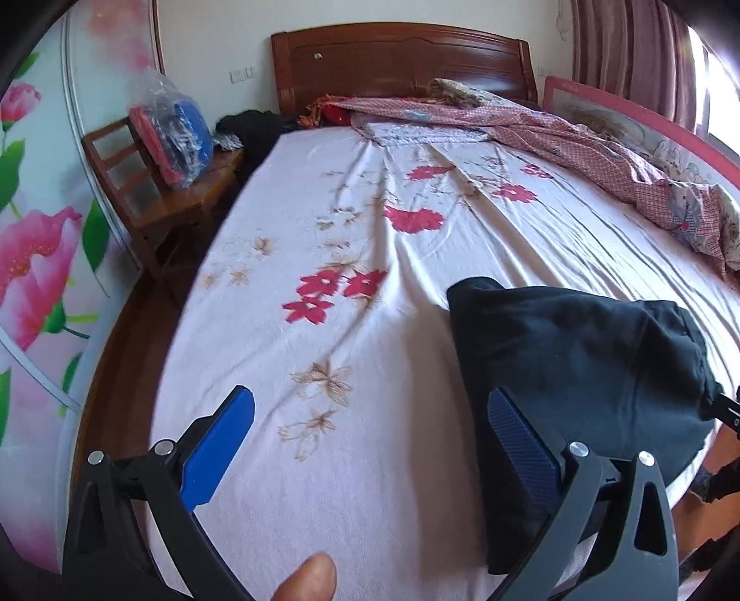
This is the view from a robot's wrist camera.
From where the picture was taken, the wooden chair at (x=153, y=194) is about 37 inches away.
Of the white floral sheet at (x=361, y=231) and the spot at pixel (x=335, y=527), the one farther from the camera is the white floral sheet at (x=361, y=231).
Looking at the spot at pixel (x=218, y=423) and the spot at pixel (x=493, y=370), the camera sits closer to the spot at pixel (x=218, y=423).
